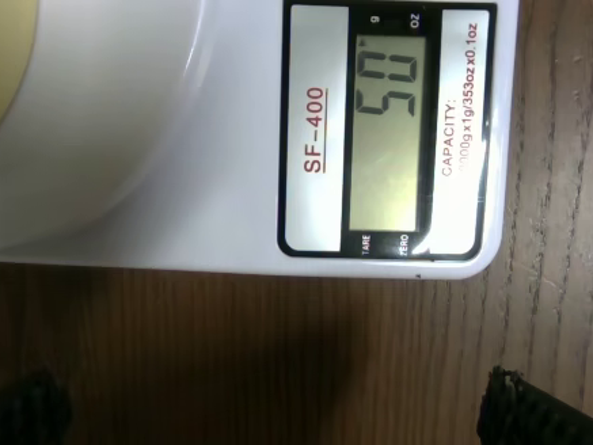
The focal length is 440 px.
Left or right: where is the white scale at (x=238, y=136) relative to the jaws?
The answer is left.

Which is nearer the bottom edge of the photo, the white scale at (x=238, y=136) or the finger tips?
The finger tips are nearer the bottom of the photo than the white scale at (x=238, y=136).

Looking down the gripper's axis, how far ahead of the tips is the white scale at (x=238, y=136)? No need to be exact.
It's 0.05 m.

